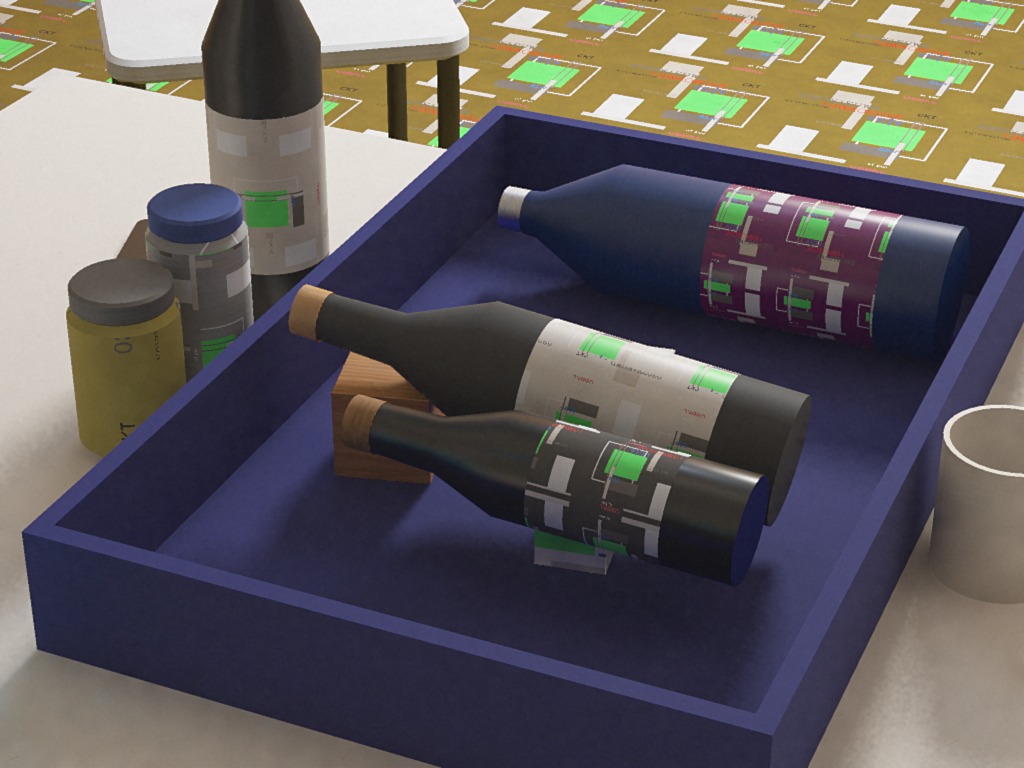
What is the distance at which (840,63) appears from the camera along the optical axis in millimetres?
3796

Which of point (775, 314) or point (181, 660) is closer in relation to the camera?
point (181, 660)

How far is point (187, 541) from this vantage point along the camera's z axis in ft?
4.07

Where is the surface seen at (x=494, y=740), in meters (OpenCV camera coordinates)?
(-0.008, 0.171, 1.056)

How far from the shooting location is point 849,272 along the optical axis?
54.55 inches

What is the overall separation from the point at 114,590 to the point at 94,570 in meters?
0.01

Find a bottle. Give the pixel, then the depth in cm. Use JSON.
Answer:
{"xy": [571, 379], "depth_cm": 120.9}

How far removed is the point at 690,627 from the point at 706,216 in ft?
1.14

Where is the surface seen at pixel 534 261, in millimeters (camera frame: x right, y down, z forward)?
(16, -86, 1540)

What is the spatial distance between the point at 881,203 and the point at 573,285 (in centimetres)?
21.7

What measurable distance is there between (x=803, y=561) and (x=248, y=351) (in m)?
0.34

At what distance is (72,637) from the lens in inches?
45.02

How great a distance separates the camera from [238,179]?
141.0cm

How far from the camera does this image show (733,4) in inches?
159.03

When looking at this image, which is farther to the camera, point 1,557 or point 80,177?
point 80,177

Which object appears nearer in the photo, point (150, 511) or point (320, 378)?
point (150, 511)

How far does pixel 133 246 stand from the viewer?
60.86 inches

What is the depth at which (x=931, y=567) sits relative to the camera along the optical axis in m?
1.23
